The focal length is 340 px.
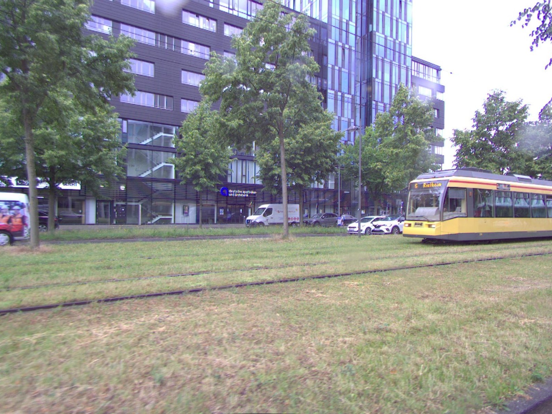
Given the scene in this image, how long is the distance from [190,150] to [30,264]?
17421 millimetres

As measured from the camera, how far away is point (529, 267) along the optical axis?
887 centimetres

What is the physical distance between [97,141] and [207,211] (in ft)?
101

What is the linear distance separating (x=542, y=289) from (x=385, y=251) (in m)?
5.43

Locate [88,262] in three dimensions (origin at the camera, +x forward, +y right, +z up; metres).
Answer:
(8.12, -4.58, -1.31)

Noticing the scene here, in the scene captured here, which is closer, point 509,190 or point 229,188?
point 509,190

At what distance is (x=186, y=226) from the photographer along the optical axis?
2291 cm

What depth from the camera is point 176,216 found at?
3885 centimetres

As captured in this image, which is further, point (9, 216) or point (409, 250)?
point (9, 216)

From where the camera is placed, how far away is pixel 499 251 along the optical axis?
1203cm

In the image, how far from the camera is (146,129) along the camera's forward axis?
39.3 m

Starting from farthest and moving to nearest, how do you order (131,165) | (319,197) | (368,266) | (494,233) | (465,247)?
(319,197), (131,165), (494,233), (465,247), (368,266)

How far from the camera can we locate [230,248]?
11.7m

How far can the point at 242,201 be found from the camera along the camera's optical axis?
1698 inches

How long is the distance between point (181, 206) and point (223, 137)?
918 inches

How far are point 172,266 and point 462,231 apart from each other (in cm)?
1322

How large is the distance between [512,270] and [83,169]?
20.9 metres

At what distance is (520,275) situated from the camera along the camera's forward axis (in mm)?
7735

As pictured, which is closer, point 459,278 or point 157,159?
point 459,278

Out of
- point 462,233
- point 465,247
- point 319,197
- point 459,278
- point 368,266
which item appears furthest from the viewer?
point 319,197

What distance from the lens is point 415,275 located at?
24.5 feet

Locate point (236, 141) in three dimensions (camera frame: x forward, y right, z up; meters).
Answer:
(18.34, -2.15, 3.41)

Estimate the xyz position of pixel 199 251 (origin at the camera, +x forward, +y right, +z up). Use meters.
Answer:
(10.40, -2.38, -1.32)
